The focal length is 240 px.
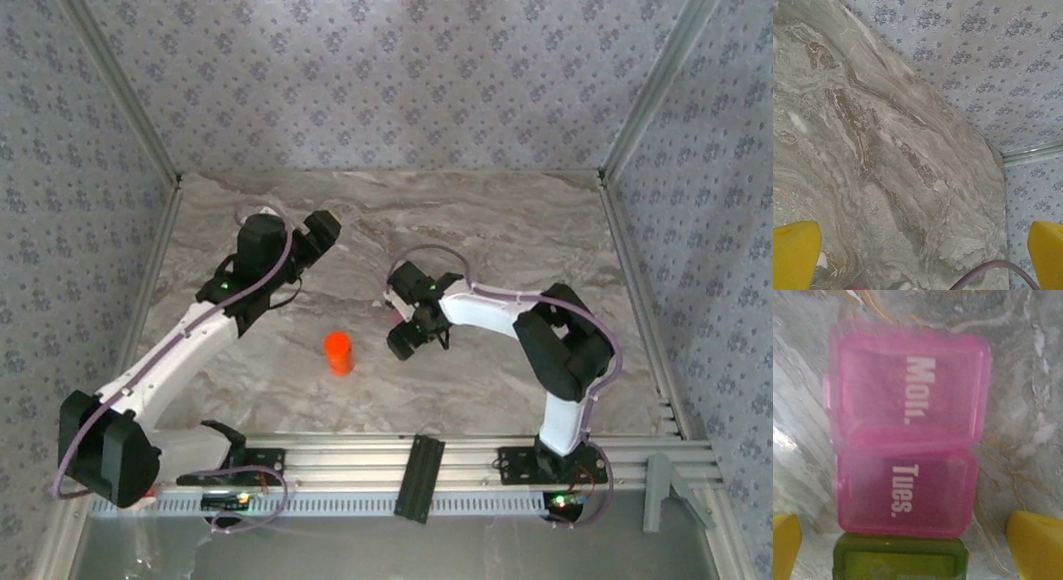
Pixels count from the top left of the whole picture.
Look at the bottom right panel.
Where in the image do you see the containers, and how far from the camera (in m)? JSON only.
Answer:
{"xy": [906, 435], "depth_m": 0.074}

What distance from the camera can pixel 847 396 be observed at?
72 mm

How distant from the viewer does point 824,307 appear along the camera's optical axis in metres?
0.07

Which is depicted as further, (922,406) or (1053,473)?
(1053,473)

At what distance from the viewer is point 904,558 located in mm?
82

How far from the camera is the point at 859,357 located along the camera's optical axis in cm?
6.9

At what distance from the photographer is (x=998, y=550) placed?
10.0 cm

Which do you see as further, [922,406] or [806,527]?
[806,527]

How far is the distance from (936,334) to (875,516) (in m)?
0.07

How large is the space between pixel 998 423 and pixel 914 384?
0.118ft

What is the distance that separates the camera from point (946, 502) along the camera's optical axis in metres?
0.08

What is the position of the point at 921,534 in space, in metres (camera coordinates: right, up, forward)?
(0.001, -0.035, 0.083)

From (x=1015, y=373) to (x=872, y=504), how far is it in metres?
0.07

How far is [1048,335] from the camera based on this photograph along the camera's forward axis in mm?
82

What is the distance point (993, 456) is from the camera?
90 mm

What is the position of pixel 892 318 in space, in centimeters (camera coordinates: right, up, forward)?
(-0.9, 3.9, 7.7)

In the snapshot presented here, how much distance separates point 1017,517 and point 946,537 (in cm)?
2.8
